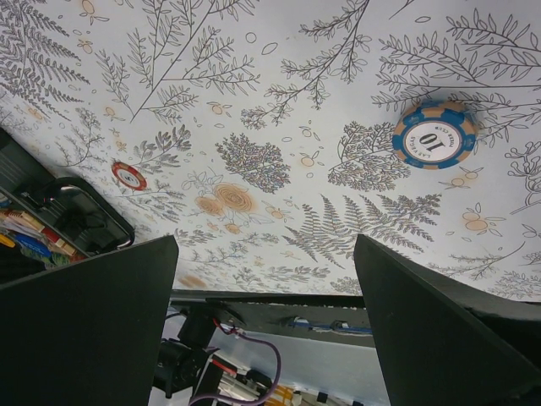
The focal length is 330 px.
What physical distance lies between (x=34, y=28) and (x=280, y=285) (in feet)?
1.159

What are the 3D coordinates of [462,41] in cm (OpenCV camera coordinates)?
(8.4, -7.1, 14.2)

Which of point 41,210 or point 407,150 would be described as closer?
point 407,150

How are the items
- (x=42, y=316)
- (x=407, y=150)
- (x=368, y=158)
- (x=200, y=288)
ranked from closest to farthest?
(x=42, y=316) < (x=407, y=150) < (x=368, y=158) < (x=200, y=288)

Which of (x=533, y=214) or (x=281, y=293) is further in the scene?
(x=281, y=293)

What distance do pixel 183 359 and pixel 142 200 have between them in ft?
1.098

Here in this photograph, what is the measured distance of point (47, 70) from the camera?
0.861ft

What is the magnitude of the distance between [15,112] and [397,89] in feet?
1.190

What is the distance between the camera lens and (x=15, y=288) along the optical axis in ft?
0.214

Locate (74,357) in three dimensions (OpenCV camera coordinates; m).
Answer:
(-0.048, 0.038, 0.081)

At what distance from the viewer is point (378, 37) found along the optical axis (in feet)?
0.504

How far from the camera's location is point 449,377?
0.249ft

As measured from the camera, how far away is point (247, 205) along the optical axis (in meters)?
0.309

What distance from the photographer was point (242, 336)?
705mm

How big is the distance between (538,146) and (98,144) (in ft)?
1.125

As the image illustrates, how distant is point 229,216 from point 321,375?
0.573 metres

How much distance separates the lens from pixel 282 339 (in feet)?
2.033

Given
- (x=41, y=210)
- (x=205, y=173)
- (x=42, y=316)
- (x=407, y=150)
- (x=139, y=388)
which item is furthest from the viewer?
(x=41, y=210)

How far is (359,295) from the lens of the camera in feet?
1.218

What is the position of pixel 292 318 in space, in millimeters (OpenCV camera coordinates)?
(36, 175, 506)

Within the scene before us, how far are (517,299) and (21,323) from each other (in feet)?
1.085

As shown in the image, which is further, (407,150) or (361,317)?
(361,317)

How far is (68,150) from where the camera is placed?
1.170 feet
